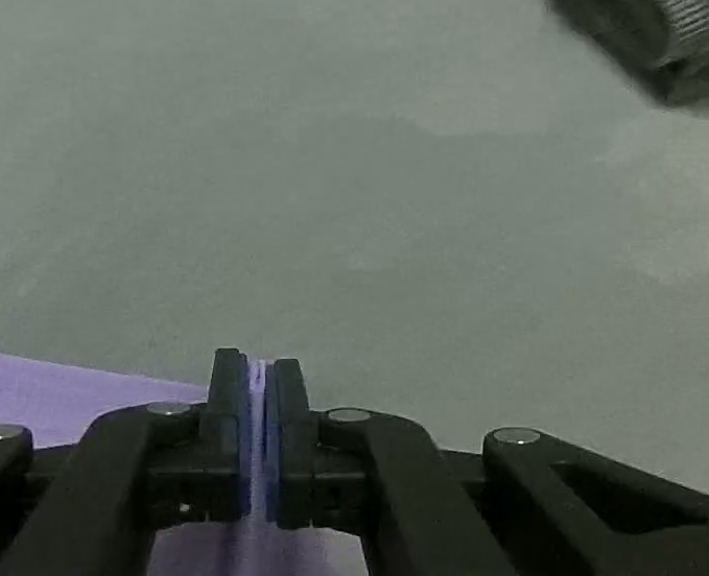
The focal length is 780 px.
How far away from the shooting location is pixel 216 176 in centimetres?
21.3

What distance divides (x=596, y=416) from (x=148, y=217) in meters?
0.133

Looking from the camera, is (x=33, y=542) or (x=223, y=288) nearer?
(x=33, y=542)

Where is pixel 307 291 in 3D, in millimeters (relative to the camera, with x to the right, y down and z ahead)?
(-12, 1, 201)

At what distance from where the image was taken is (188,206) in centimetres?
20.5

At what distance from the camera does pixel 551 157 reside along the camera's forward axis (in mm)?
266

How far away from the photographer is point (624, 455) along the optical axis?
201 millimetres

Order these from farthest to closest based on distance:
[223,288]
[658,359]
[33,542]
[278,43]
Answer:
[278,43]
[658,359]
[223,288]
[33,542]

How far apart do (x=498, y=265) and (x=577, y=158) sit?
0.070 m

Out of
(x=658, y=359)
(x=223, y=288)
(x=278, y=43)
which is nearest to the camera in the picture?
(x=223, y=288)

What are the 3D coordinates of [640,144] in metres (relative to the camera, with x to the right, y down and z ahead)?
(0.114, -0.054, 0.290)

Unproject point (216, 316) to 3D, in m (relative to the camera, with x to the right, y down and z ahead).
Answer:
(-0.033, 0.007, 0.188)

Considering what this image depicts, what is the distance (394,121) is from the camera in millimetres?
250

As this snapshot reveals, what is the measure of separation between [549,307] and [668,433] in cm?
5.2

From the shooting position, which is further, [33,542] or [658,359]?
[658,359]

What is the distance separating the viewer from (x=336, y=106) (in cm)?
24.7

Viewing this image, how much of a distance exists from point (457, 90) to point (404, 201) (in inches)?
2.59

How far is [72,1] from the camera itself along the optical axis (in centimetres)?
24.0

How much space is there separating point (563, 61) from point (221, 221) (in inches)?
6.98

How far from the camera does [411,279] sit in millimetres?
214

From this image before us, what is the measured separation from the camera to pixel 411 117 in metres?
0.255
